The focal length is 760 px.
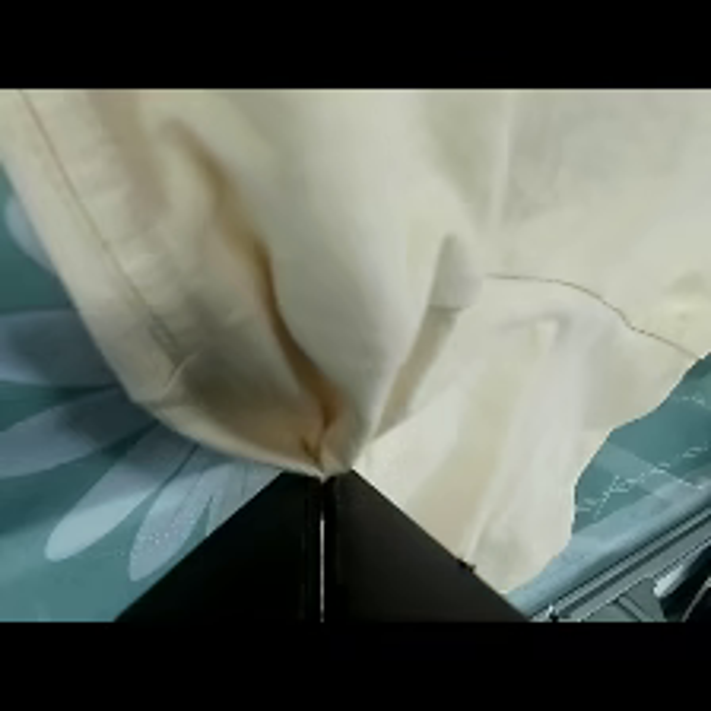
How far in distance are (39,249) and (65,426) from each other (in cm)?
3.4

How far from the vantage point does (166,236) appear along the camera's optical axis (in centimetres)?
12.1

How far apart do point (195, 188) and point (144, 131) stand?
0.042ft

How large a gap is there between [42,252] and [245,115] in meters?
0.04

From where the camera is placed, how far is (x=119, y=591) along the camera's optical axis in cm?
16.3

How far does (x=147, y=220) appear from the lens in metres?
0.12

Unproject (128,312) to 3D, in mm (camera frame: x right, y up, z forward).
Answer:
(-33, 9, 124)

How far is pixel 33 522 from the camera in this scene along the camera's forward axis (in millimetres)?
138

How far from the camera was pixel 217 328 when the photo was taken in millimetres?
135

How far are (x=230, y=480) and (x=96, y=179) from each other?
0.249 feet

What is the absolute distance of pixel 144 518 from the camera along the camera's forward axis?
0.16 metres

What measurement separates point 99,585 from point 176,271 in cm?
7.3

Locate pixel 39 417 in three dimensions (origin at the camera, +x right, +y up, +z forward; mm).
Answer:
(-48, -8, 126)

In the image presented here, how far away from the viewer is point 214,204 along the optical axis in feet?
0.41

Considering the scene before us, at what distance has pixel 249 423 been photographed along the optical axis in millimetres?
146

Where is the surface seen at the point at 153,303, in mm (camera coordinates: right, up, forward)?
(-29, 11, 126)

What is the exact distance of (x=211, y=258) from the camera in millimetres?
129

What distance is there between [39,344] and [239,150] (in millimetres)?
43
